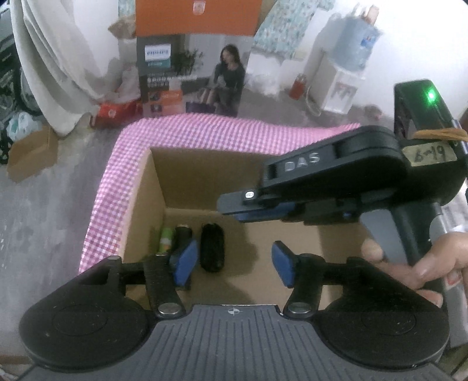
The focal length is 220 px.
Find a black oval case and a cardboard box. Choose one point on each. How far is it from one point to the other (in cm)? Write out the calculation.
Black oval case: at (212, 248), depth ≈ 25.5 cm
Cardboard box: at (146, 205), depth ≈ 20.9 cm
Offset across the image ≈ 8.1 cm
Depth offset = 25.5 - 20.9 = 4.6 cm
Straight-line distance = √(offset across the image² + depth offset²) = √(8.1² + 4.6²) = 9.3 cm
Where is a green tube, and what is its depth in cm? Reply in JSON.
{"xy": [165, 240], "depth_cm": 24.9}
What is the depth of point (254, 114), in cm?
123.1
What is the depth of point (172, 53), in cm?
67.2
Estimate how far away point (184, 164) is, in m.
0.234
